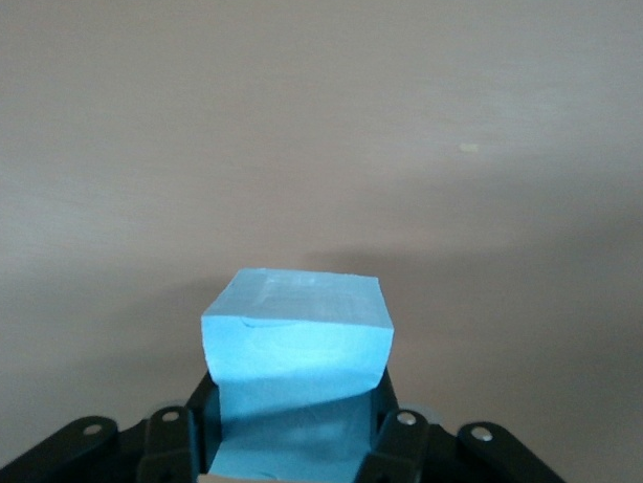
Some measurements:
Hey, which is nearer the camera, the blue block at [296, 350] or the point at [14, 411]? the blue block at [296, 350]
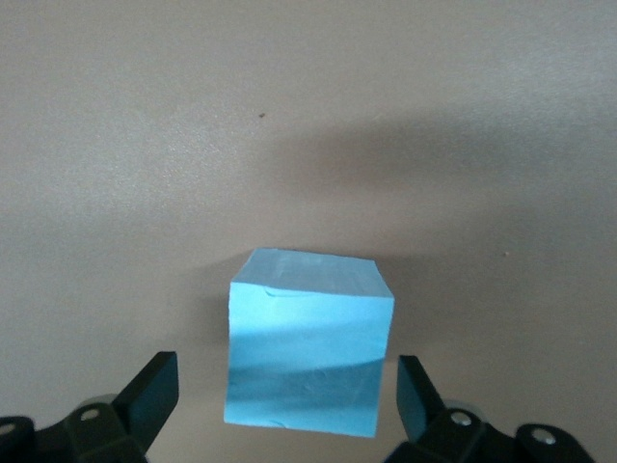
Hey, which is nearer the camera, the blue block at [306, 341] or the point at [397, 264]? the blue block at [306, 341]
